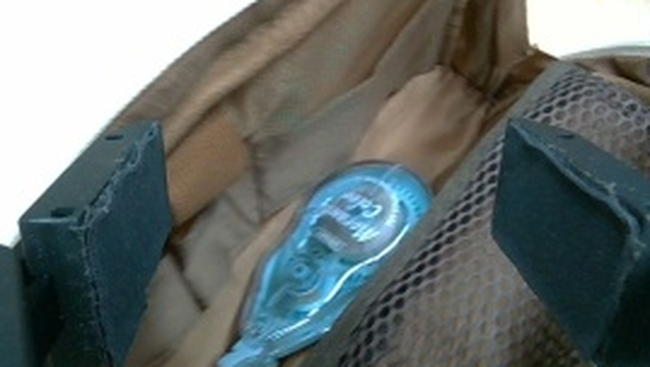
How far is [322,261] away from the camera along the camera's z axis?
7.24 inches

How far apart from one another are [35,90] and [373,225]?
15.5 centimetres

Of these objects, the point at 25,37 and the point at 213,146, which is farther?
the point at 25,37

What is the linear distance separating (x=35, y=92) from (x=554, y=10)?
26.1 cm

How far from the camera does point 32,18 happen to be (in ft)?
0.767

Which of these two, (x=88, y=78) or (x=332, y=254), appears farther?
(x=88, y=78)

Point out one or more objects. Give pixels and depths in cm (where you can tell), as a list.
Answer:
- blue correction tape dispenser (329,252): 18.5 cm
- brown mesh pocket (460,324)

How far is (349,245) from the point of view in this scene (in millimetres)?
186

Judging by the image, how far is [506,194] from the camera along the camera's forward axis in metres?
0.105

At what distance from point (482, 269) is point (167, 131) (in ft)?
0.308

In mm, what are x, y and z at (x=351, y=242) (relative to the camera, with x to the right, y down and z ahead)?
(9, 21, 186)

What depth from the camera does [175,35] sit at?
0.241m

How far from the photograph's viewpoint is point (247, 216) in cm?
17.3

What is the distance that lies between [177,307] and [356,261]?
0.062 metres

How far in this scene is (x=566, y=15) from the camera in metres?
0.283

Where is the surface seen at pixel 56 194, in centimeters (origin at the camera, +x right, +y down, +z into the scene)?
(-3.9, 0.2, 7.3)

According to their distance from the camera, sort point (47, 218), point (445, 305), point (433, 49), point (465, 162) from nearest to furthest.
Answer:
1. point (47, 218)
2. point (445, 305)
3. point (465, 162)
4. point (433, 49)

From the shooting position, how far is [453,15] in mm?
214
